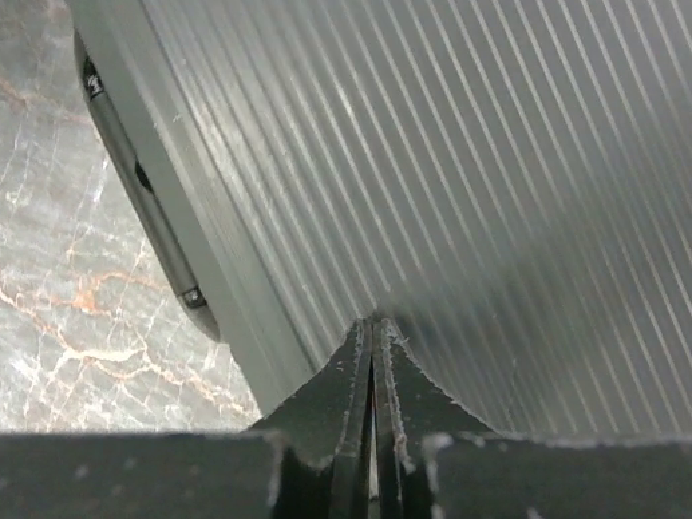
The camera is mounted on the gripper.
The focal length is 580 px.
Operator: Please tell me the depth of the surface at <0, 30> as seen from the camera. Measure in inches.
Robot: 10.5 in
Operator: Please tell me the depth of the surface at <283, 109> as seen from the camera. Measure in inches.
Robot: 6.0 in
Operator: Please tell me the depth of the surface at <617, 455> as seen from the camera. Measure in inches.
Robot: 1.3 in
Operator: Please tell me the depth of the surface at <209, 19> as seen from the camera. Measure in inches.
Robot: 5.9 in
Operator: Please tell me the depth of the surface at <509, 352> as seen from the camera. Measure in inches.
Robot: 6.0 in
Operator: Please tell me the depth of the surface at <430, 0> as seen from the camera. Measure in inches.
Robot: 5.7 in
